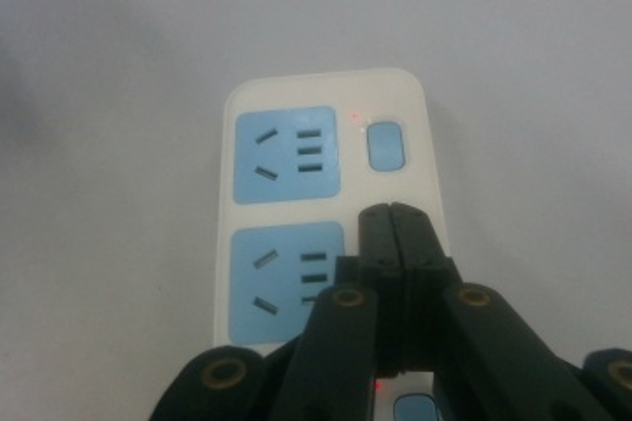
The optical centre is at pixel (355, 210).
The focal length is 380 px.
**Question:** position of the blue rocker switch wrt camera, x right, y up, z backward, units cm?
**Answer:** (1.0, 2.2, -12.6)

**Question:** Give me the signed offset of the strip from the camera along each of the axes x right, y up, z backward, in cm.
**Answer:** (-3.7, 4.2, -13.5)

